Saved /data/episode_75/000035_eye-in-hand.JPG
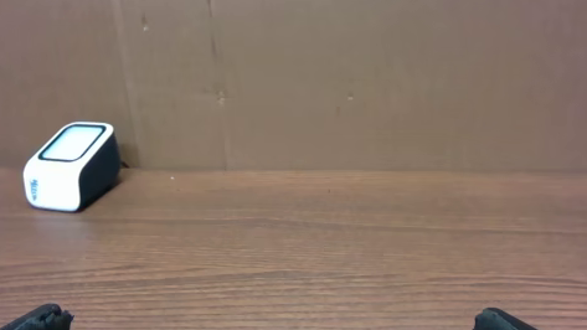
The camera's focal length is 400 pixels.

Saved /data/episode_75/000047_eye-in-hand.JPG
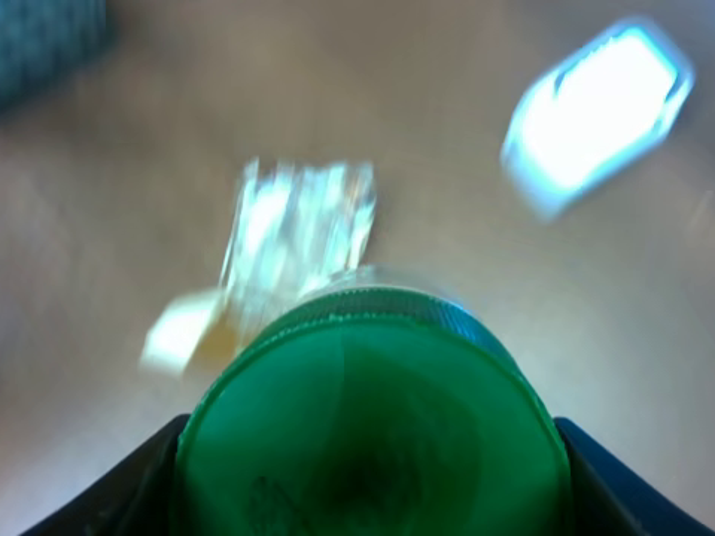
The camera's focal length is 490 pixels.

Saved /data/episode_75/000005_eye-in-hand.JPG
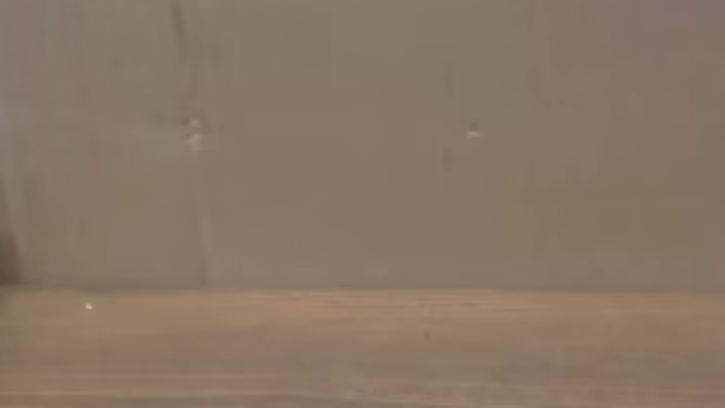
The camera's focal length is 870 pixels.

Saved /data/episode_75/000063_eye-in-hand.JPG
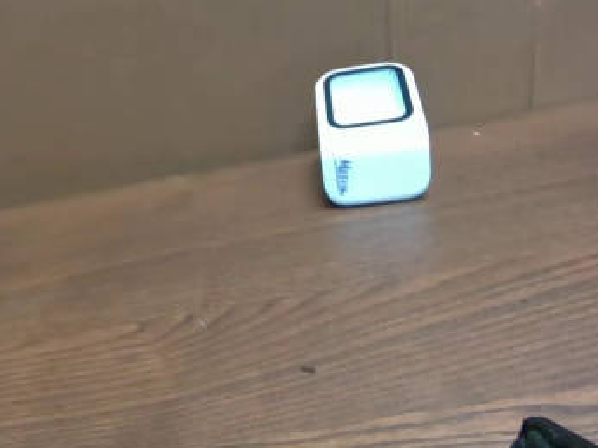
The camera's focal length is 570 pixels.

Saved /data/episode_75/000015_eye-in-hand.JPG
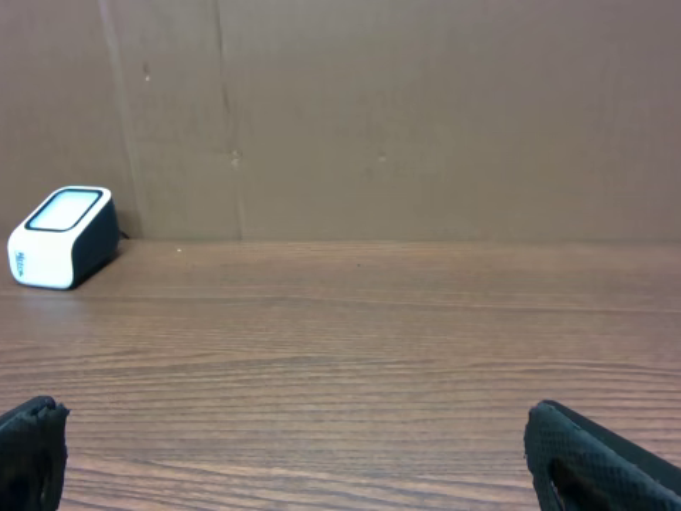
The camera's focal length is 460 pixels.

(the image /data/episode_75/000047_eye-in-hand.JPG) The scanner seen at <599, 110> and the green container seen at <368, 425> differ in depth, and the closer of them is the green container.
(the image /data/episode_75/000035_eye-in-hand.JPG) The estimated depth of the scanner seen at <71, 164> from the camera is twenty inches.
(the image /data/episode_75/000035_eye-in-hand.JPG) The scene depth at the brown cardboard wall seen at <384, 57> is twenty-two inches.
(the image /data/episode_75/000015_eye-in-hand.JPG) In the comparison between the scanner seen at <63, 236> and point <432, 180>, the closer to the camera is the scanner seen at <63, 236>.
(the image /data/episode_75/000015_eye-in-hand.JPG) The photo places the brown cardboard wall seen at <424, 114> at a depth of twenty-two inches.
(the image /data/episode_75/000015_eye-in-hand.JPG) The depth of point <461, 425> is thirteen inches.
